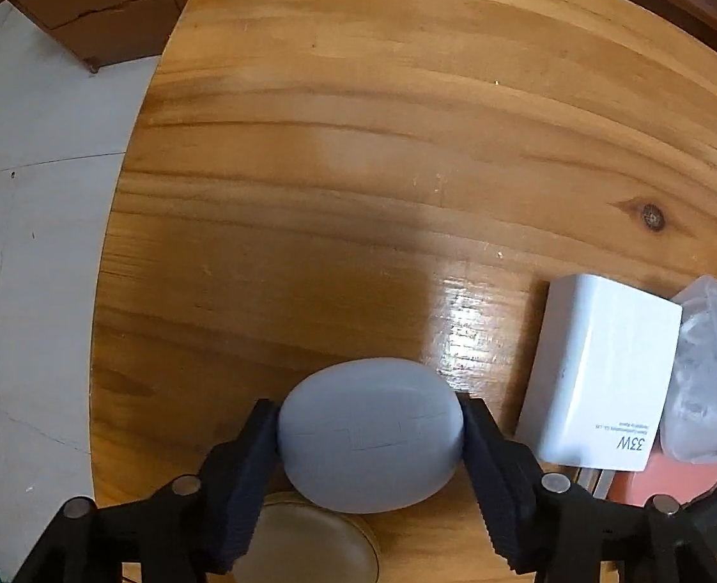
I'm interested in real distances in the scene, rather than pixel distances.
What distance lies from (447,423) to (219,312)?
8.0cm

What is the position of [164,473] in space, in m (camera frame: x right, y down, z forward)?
(-0.073, 0.067, 0.122)

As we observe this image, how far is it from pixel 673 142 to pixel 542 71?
0.070 metres

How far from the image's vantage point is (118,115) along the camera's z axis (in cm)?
82.7

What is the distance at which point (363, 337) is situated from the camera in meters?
0.123

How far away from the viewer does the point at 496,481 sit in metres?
0.078

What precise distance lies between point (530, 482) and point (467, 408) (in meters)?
0.034

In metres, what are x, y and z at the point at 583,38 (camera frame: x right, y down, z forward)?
(0.100, -0.116, 0.128)

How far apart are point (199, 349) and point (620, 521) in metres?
0.131

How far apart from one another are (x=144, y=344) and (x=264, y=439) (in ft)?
0.202

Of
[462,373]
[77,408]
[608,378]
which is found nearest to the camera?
[608,378]

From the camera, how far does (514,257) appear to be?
0.123m

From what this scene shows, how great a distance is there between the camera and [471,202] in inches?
4.90

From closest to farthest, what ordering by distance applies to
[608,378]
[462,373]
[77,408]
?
[608,378] < [462,373] < [77,408]

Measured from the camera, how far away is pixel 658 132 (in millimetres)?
125

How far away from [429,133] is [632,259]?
0.089m

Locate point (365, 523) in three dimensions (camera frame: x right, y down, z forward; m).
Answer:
(0.002, 0.078, 0.116)

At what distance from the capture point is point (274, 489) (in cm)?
11.9

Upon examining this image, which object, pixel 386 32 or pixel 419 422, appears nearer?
pixel 419 422

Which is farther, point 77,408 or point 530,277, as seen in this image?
point 77,408

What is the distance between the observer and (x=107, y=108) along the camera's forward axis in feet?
2.727

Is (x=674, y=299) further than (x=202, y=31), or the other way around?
(x=202, y=31)

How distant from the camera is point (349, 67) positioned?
129mm
